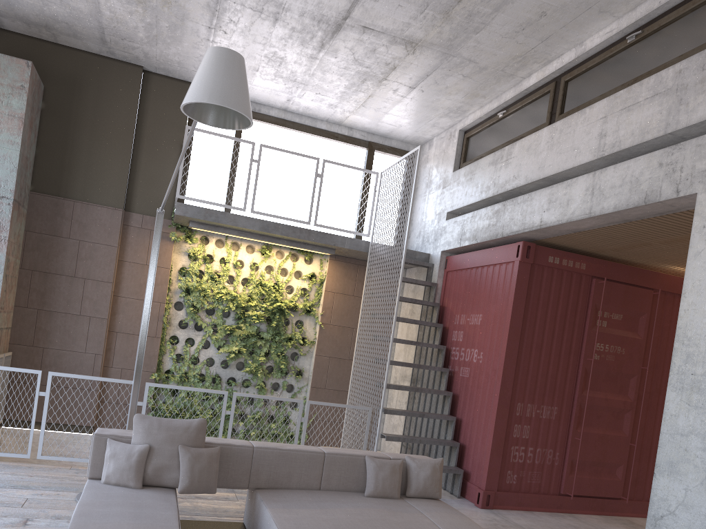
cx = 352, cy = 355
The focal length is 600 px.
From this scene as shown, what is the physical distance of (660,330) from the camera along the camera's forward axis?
761 centimetres

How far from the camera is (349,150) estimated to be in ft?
31.3

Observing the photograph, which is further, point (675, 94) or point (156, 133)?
point (156, 133)

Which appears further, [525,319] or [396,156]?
[396,156]

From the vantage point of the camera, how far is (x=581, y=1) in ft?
17.9

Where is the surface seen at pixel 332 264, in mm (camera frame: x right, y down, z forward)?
(-315, -1406, 9367)

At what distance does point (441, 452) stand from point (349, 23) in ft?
16.8

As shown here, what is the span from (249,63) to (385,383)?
14.6 feet

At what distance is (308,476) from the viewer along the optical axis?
5.17 metres

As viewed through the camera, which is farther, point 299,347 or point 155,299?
point 299,347

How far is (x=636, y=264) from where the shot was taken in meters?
7.59

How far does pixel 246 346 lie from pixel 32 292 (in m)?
2.97

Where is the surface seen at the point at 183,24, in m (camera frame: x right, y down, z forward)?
(-1.96, -3.82, 6.97)

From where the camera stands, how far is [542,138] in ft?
21.6

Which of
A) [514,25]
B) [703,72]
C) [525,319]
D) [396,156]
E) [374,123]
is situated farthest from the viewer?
[396,156]

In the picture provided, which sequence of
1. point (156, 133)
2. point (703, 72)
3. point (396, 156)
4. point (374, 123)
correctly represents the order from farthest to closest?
point (396, 156)
point (374, 123)
point (156, 133)
point (703, 72)

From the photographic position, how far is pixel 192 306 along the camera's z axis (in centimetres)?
896

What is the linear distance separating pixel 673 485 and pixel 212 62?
167 inches

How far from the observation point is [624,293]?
7.35 m

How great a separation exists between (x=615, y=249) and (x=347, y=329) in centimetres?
413

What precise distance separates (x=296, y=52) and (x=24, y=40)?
144 inches

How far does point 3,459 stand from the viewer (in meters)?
8.07

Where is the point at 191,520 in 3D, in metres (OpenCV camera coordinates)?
(-1.39, 1.42, 5.21)
